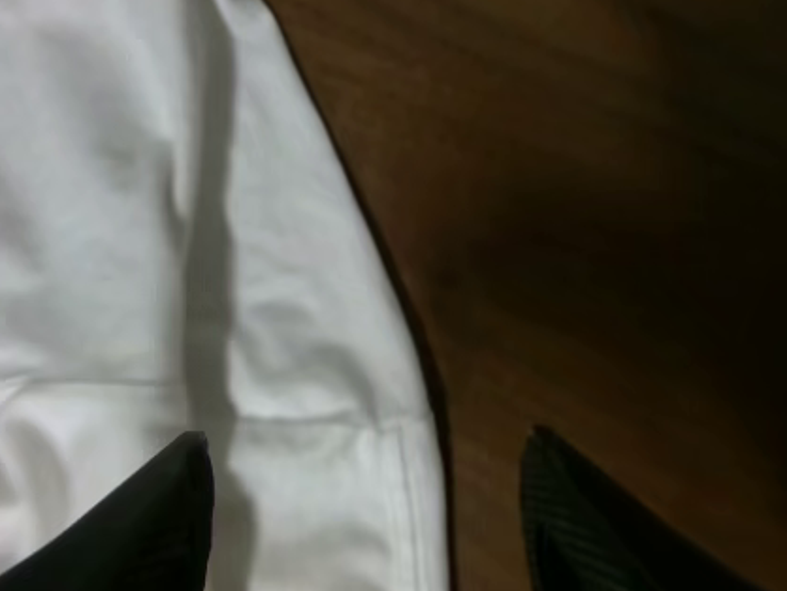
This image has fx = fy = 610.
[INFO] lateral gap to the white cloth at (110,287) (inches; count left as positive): 3
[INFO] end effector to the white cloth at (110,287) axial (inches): 4
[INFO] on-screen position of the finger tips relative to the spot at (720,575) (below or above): above
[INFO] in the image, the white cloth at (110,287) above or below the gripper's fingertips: above
